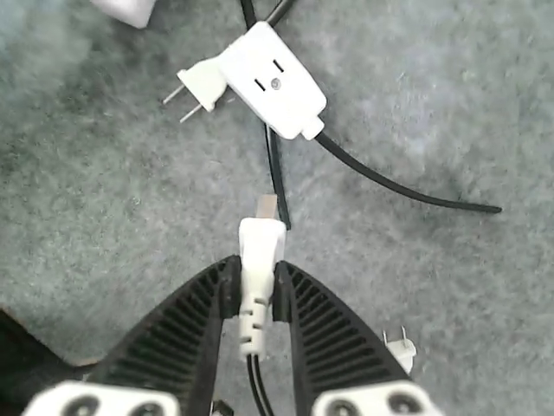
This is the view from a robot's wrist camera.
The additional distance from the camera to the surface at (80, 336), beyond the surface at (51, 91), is 40 mm.
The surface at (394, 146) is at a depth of 220 mm.
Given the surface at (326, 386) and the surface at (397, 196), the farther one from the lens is the surface at (397, 196).
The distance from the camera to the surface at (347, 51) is 205 mm.
